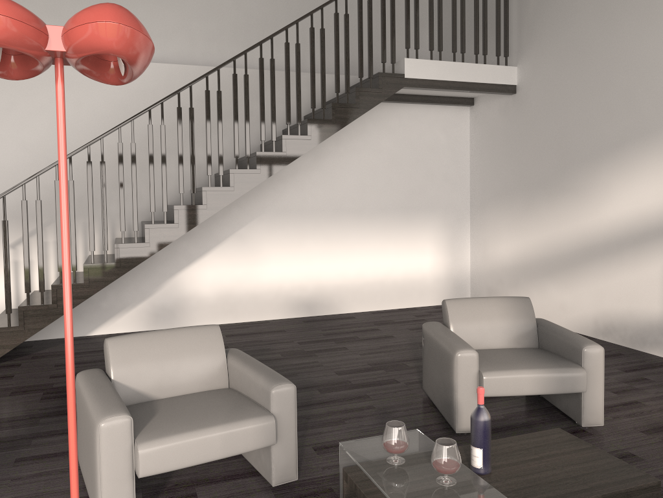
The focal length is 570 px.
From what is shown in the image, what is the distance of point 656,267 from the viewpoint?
5142 millimetres

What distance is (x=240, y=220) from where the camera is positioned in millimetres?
6806

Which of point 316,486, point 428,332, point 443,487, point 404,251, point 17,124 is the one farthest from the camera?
point 404,251

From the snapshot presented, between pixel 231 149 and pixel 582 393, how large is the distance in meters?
4.63

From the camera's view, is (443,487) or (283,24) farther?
(283,24)

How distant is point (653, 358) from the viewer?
507 centimetres

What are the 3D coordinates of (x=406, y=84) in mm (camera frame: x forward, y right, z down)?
(6391, 840, -1581)

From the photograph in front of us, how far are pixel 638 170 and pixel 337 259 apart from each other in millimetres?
3508

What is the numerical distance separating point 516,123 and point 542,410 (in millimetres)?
3979

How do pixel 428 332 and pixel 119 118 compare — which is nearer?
pixel 428 332

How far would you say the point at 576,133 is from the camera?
600cm

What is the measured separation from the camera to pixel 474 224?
780 cm

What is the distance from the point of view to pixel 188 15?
7.48 m

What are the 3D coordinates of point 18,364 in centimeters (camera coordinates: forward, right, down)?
(518, -283, 124)

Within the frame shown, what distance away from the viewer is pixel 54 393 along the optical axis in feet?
14.3

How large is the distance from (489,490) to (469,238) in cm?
596

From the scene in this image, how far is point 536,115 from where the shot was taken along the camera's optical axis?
657 cm

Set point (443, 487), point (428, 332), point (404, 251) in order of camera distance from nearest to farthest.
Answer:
point (443, 487) → point (428, 332) → point (404, 251)

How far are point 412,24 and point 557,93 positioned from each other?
308 cm

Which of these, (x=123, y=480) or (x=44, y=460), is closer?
(x=123, y=480)

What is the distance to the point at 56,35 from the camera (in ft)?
3.43

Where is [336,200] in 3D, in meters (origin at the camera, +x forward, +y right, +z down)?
(7.21, 0.06, -0.34)

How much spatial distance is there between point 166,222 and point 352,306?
2.79 m
